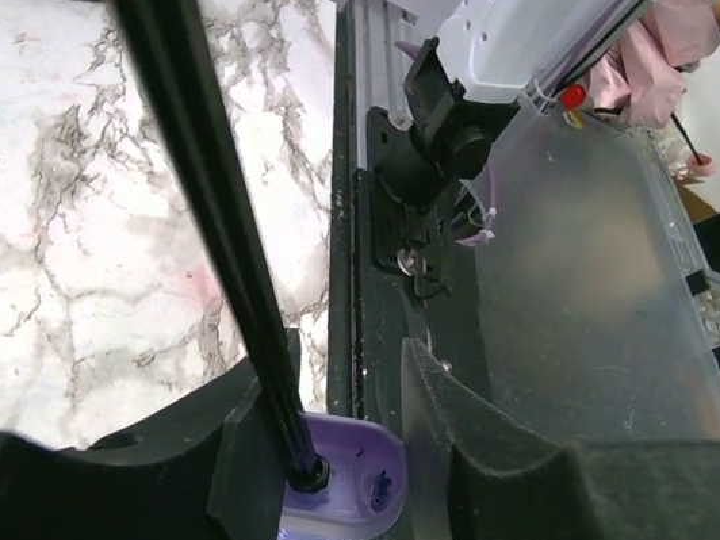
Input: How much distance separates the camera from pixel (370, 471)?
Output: approx. 12.8 cm
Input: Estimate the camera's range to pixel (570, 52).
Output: approx. 70.5 cm
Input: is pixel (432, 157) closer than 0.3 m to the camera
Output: no
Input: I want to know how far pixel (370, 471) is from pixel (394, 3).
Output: approx. 68.2 cm
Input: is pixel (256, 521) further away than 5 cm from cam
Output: yes
